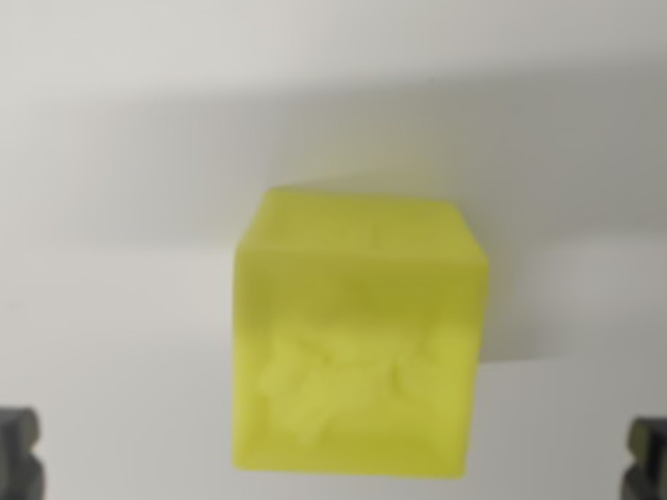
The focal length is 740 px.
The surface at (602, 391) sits 22.8 cm from the camera.
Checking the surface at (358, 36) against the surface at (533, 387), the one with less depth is the surface at (358, 36).
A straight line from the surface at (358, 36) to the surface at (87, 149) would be 8.1 cm long.
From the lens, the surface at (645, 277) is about 21.6 cm away.
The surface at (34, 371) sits 23.0 cm from the camera.
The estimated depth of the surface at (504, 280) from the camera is 21.7 cm.
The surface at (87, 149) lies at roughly 20.8 cm from the camera.
